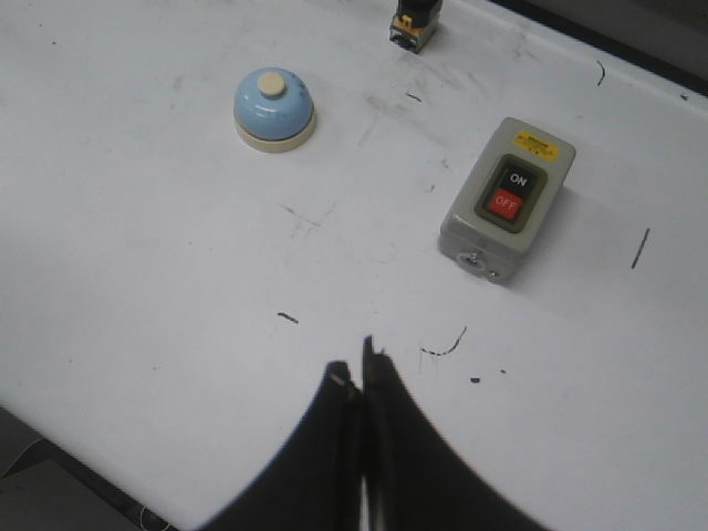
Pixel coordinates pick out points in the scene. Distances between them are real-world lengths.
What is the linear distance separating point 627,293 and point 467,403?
0.469 ft

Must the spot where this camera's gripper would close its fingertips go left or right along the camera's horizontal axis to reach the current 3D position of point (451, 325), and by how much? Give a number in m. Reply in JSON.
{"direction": "right", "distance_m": 0.066}

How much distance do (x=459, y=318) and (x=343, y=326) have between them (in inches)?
3.15

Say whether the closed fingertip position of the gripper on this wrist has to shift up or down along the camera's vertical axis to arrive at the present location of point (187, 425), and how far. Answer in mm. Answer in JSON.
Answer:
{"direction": "down", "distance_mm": 74}

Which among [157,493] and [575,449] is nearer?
[157,493]

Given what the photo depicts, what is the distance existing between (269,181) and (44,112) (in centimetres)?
18.4

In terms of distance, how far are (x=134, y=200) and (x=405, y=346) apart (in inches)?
8.67

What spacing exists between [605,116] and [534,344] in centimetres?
20.9

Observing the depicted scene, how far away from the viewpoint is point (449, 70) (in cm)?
46.1

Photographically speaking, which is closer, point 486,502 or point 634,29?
point 486,502

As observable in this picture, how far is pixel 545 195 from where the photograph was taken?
355mm

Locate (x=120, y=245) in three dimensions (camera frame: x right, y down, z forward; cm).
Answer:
(-16.1, -0.5, 38.2)

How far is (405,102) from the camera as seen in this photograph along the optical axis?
1.462ft

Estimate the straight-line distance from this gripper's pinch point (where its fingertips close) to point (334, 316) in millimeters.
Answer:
254

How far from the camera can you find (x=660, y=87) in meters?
0.464

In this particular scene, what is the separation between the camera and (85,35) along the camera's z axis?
456 mm

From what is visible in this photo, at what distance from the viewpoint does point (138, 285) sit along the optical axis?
0.370 meters

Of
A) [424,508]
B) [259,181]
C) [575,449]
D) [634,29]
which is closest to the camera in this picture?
[424,508]

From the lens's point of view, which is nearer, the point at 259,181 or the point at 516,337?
the point at 516,337

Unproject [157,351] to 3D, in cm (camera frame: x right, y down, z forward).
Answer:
(-12.4, 6.4, 35.3)

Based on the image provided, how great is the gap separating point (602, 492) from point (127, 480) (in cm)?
28.4

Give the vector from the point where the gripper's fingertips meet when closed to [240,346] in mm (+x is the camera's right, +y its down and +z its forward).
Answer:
(-75, 30, 241)

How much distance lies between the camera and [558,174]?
0.363 metres

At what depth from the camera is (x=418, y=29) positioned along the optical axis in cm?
44.6

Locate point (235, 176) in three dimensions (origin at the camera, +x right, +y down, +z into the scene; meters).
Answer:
(-0.087, -0.057, 0.410)

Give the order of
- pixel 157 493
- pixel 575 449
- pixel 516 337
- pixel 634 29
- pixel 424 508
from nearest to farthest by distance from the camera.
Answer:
pixel 424 508
pixel 157 493
pixel 575 449
pixel 516 337
pixel 634 29

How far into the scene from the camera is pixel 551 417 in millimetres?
350
